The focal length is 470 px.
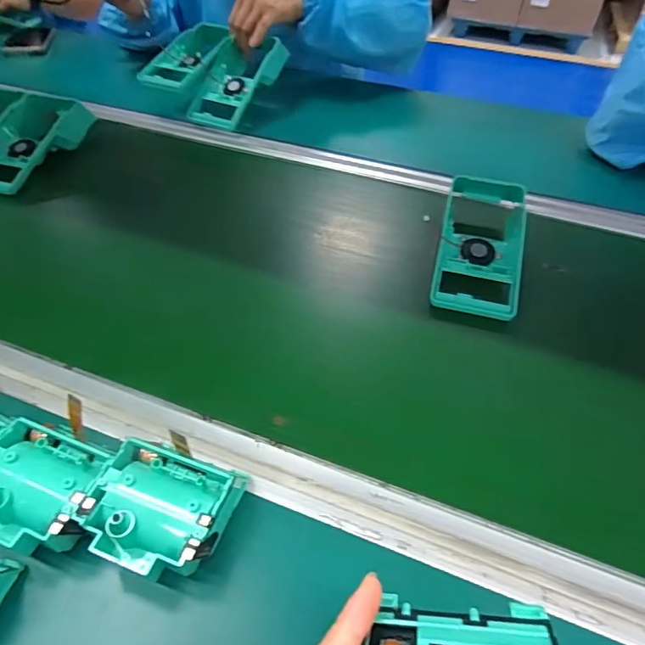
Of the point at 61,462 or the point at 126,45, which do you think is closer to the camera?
the point at 61,462

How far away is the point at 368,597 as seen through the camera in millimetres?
184

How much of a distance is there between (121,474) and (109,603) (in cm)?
7.4

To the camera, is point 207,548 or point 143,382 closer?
point 207,548

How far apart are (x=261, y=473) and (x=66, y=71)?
3.562 ft

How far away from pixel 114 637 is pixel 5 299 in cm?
63.5

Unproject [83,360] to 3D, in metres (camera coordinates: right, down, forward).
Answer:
(-0.421, 0.067, 0.831)

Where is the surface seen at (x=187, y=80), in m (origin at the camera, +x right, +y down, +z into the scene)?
(-0.194, -0.348, 0.676)

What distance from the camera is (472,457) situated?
88.6 cm

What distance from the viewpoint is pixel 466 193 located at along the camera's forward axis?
1.846 ft

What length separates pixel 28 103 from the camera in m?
0.638

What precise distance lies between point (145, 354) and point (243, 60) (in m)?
0.551

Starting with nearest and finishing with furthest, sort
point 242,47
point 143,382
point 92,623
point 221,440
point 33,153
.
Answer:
point 92,623, point 221,440, point 33,153, point 242,47, point 143,382

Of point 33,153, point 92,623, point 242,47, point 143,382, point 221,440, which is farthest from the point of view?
point 143,382

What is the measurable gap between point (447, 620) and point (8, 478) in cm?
25.4

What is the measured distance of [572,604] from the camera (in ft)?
0.908

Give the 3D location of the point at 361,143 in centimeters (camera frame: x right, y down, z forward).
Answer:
(6.9, -32.0, 84.1)

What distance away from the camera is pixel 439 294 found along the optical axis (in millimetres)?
455

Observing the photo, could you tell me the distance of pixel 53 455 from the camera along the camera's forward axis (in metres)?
0.291

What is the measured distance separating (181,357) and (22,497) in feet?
2.325

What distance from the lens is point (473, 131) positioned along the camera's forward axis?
2.705 ft

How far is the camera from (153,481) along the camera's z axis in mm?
280

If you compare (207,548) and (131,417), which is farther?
(131,417)
